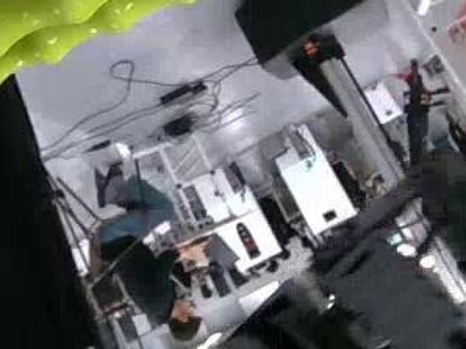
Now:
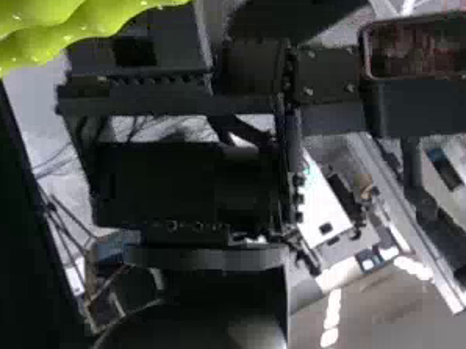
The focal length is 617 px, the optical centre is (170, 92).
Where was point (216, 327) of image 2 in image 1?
moved
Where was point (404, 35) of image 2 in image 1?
moved
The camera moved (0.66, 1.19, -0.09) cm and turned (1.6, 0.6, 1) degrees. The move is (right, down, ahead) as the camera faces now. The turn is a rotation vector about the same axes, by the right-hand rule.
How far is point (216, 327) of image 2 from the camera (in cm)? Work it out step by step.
In image 1: it moved, so can't triangulate
Depth by eye ≈ 25.8 cm
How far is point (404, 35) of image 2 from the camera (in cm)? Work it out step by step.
In image 1: it moved, so can't triangulate
Depth by eye ≈ 23.1 cm
